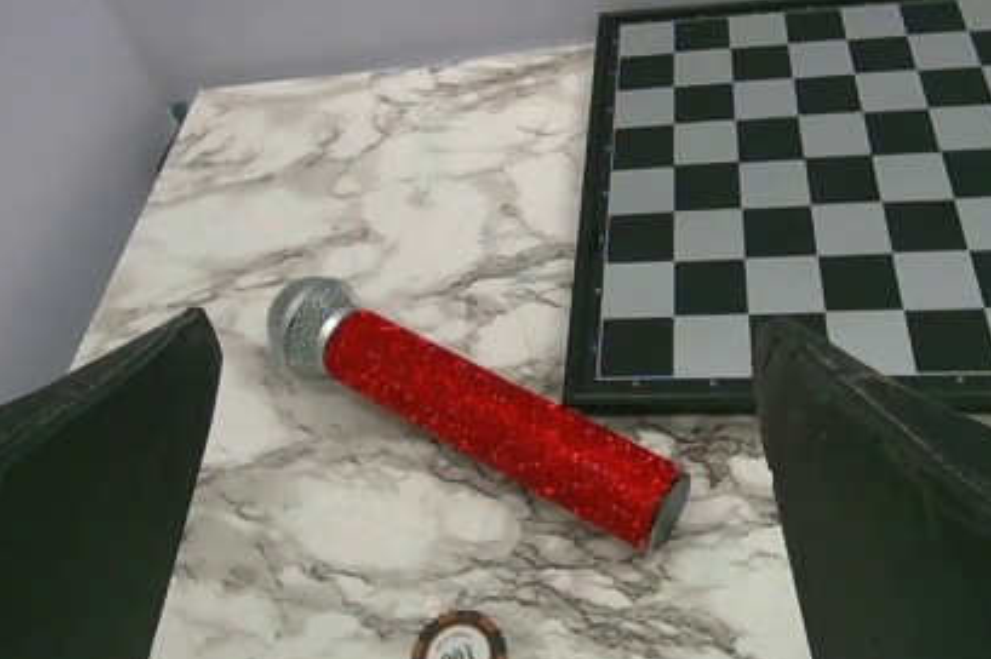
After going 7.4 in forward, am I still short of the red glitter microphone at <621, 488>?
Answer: No.
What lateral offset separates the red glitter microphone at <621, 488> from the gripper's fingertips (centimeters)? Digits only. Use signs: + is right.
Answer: 4.7
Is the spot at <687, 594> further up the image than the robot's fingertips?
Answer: No.
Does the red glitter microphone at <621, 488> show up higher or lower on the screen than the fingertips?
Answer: Lower.
